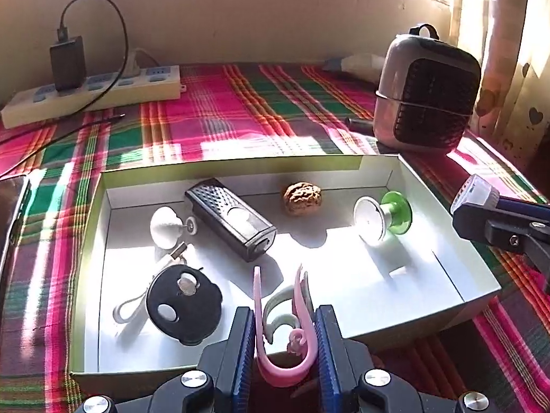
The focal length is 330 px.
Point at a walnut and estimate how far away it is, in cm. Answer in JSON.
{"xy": [303, 199], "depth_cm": 22.8}
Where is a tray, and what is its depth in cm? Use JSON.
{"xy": [426, 280], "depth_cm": 21.8}
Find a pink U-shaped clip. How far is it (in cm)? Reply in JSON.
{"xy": [303, 344], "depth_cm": 11.0}
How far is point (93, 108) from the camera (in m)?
0.34
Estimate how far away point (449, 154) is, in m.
0.38
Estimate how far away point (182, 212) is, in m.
0.23
